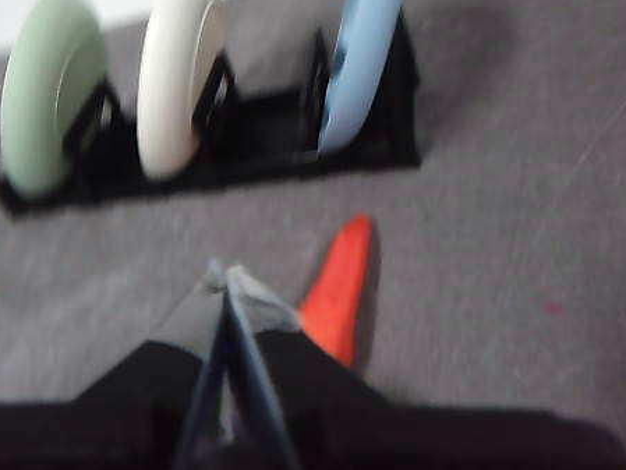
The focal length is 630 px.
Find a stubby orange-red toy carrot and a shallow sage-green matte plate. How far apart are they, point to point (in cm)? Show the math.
Stubby orange-red toy carrot: pixel (329, 308), depth: about 37.3 cm
Shallow sage-green matte plate: pixel (56, 62), depth: about 49.5 cm
Gap across the image: about 25.6 cm
Depth gap = 49.5 - 37.3 = 12.2 cm
Distance = sqrt(gap across the image^2 + depth gap^2) = sqrt(25.6^2 + 12.2^2) = 28.4 cm
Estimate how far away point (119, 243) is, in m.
0.536
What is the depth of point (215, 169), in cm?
52.8
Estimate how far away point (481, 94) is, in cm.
50.5
